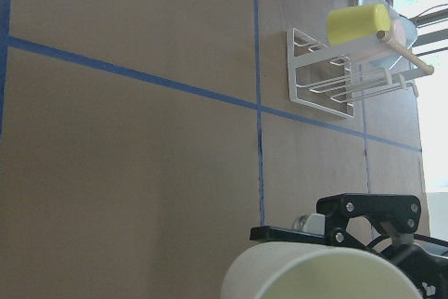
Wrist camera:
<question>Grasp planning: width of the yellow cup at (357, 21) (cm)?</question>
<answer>5.2 centimetres.</answer>
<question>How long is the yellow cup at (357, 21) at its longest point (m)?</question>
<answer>0.097 metres.</answer>
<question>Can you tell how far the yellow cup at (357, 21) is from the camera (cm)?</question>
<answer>69.3 centimetres.</answer>
